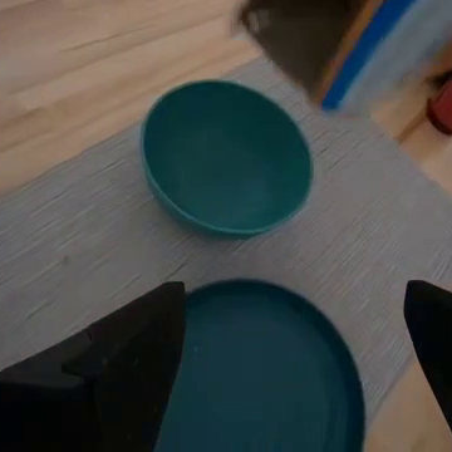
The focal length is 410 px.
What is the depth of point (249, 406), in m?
0.33
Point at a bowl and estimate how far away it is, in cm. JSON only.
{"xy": [227, 162], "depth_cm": 38.9}
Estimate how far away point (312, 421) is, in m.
0.34
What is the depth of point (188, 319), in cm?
33.3
